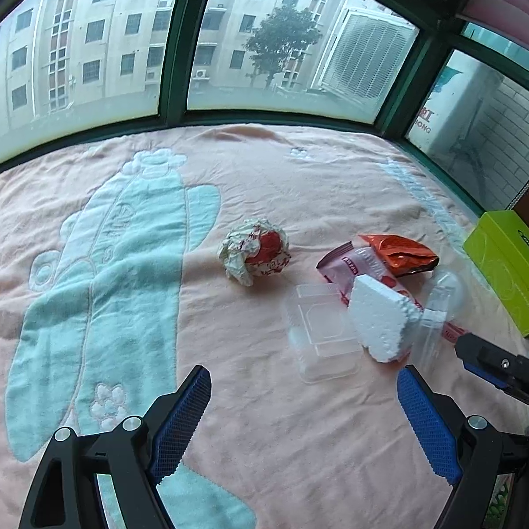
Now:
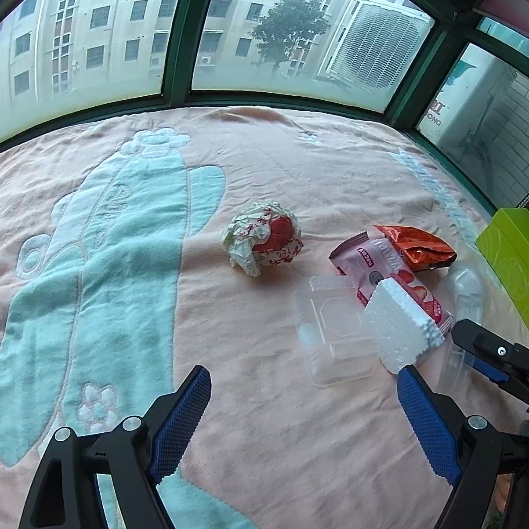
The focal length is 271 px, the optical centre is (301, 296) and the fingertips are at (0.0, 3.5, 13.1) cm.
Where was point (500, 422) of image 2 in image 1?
[495, 418]
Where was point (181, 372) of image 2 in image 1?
[183, 372]
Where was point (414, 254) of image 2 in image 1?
[395, 259]
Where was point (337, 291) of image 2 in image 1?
[323, 298]
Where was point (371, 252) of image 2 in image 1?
[355, 260]
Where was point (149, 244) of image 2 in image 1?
[153, 259]
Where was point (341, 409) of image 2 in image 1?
[328, 404]
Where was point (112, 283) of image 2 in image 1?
[120, 294]
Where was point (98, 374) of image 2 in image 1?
[109, 375]
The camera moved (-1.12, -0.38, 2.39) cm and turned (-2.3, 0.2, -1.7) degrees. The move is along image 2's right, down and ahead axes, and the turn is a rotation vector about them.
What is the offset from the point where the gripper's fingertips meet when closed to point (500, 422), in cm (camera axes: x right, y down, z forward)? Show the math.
Match in image 1: (495, 418)
Lens distortion: too large to triangulate
Estimated depth ≈ 21.6 cm
Right of the camera ≈ 22.2 cm
Down from the camera ≈ 14.1 cm
Offset = (right, down, depth) - fingertips = (22.2, 14.1, 21.6) - (0.0, 3.5, 13.1) = (22.2, 10.6, 8.5) cm
Between the fingers? no
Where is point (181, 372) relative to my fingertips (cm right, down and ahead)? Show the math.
Match in image 1: (183, 372)
Lens distortion: large, but it has little effect on this depth
With the camera's turn undone = (183, 372) rotated by (2.3, -0.2, 1.7) degrees = (181, 357)
Disparity in y = 357 - 372 = -15 px
Pixels from centre = 357 - 296 = 61 px
Depth = (focal length × move down - pixels from centre × move ahead) / disparity = (271 × (-0.38) - 61 × 2.39) / (-15) = (-102.98 - 145.79) / (-15) = -248.77 / (-15) = 16.6 cm
Right of the camera ≈ -8.2 cm
Down from the camera ≈ 5.2 cm
Offset = (right, down, depth) - fingertips = (-8.2, 5.2, 16.6) - (0.0, 3.5, 13.1) = (-8.2, 1.7, 3.5) cm
Between the fingers? no
